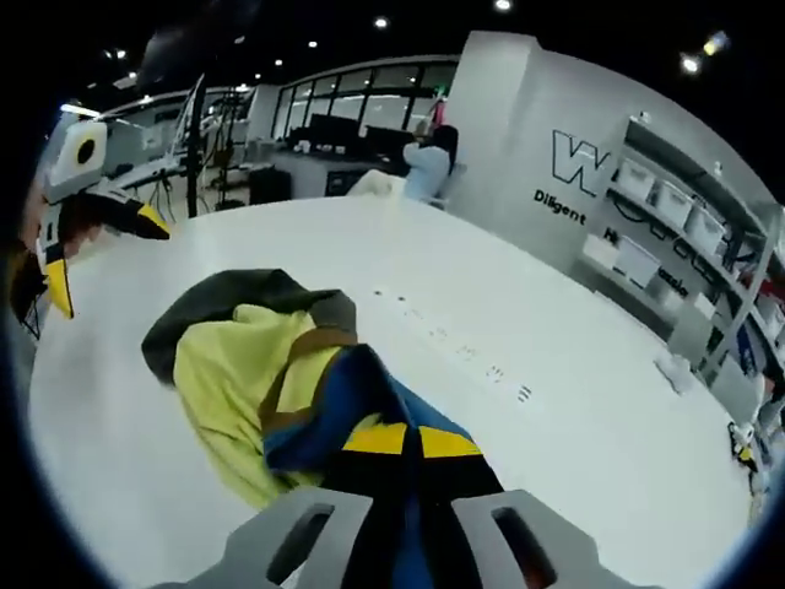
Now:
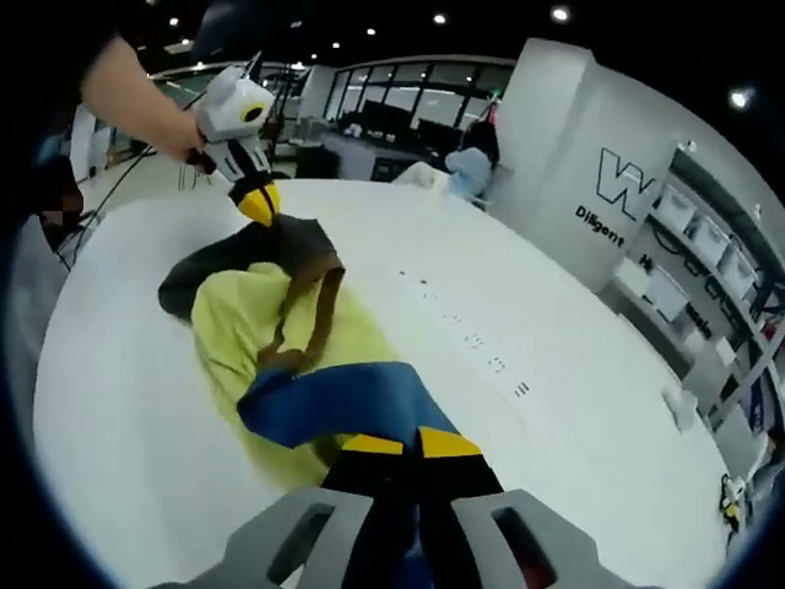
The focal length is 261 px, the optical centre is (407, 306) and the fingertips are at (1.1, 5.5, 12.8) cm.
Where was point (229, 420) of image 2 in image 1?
[235, 491]
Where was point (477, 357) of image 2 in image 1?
[473, 369]
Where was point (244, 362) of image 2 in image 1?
[239, 424]
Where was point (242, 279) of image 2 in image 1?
[221, 329]
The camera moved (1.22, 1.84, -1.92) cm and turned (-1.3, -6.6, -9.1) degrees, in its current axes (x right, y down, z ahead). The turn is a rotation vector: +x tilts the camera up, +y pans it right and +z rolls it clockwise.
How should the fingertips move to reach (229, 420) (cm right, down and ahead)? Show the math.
Same point in image 1: (235, 491)
Lens distortion: too large to triangulate
Depth ≈ 15.2 cm
Right of the camera ≈ -13.7 cm
Down from the camera ≈ 8.8 cm
Offset = (right, down, depth) − fingertips = (-13.7, 8.8, 15.2) − (1.1, 5.5, 12.8) = (-14.8, 3.3, 2.4) cm
Between the fingers? no
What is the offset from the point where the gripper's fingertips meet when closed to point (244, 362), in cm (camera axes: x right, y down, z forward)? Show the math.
Same point in image 1: (239, 424)
Lens distortion: too large to triangulate
Depth ≈ 17.6 cm
Right of the camera ≈ -13.0 cm
Down from the camera ≈ 4.5 cm
Offset = (right, down, depth) − fingertips = (-13.0, 4.5, 17.6) − (1.1, 5.5, 12.8) = (-14.1, -1.0, 4.8) cm
Between the fingers? no
